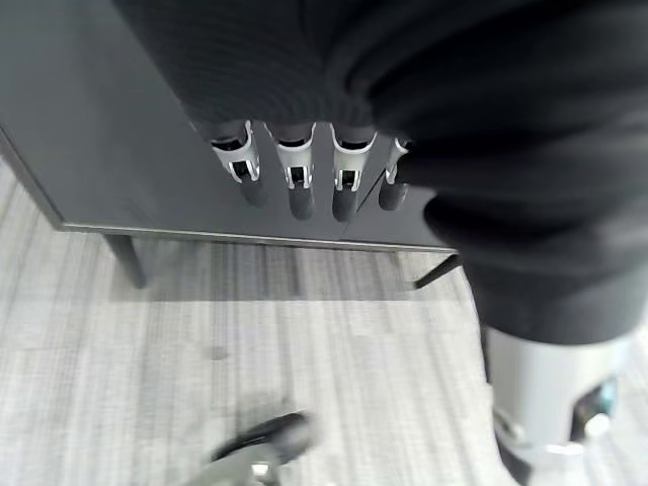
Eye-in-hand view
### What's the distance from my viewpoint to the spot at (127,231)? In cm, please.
44.9cm

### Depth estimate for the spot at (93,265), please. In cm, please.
62.6cm

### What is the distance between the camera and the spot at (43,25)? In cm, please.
22.2cm

